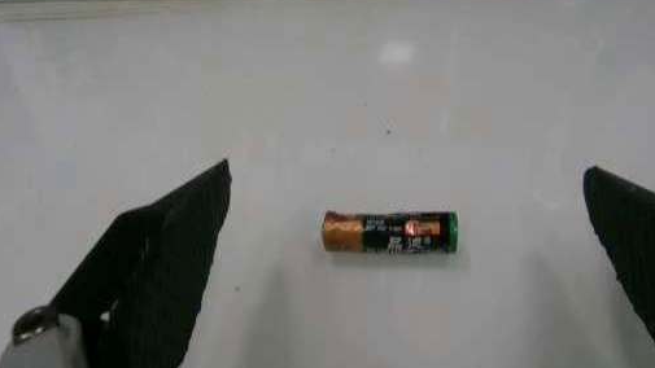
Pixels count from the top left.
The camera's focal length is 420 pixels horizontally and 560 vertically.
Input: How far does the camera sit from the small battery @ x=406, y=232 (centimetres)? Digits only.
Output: 13.4
